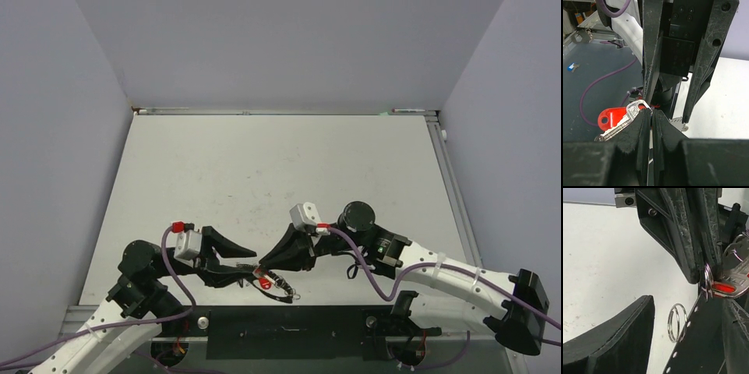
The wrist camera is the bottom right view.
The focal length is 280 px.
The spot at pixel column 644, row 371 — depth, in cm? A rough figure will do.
13 centimeters
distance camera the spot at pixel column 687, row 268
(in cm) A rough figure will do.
15 centimeters
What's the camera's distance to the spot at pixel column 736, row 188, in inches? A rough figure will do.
18 inches
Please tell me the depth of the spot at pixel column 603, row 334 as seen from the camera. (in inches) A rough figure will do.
4 inches
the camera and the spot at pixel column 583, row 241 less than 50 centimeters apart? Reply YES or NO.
NO
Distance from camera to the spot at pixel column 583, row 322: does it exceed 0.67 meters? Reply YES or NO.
NO
